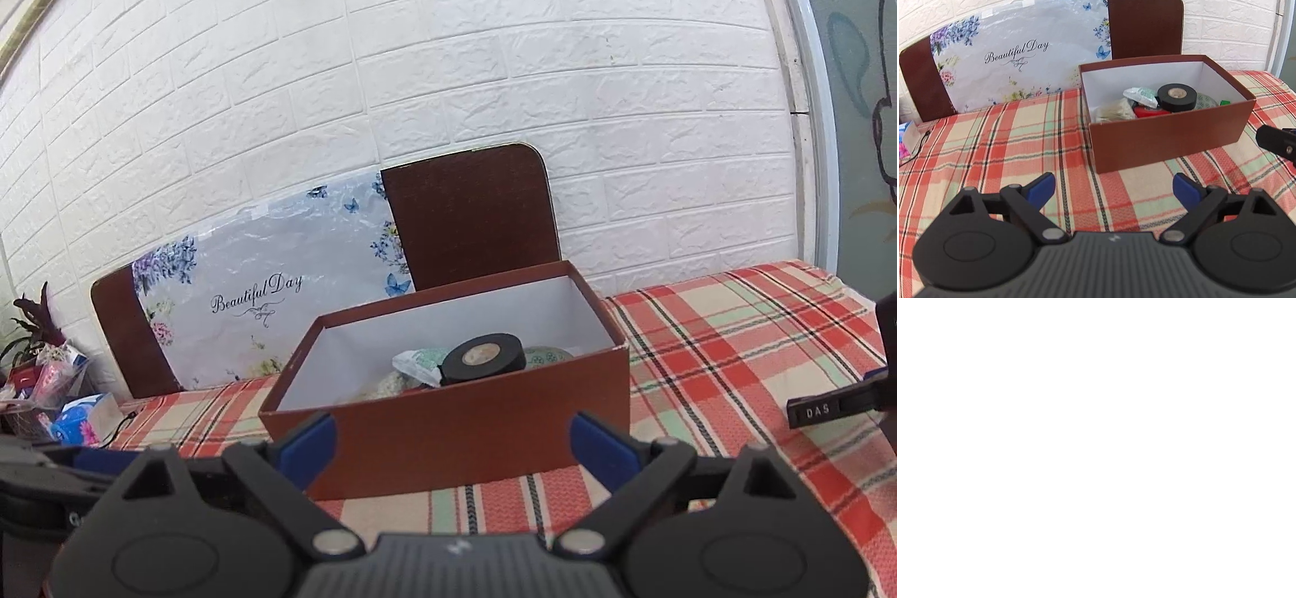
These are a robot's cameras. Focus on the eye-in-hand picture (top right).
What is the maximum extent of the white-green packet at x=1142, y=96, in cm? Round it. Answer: Estimated 7 centimetres.
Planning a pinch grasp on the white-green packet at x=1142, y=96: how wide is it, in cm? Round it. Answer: Looks like 3 centimetres.
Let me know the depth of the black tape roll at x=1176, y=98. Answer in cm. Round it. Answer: Somewhere near 35 centimetres.
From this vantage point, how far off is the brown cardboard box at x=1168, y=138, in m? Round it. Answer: Somewhere near 0.29 metres.
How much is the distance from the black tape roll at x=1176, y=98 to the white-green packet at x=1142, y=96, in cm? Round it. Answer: That's roughly 7 centimetres.
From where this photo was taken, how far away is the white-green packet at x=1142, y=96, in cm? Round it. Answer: That's 38 centimetres.
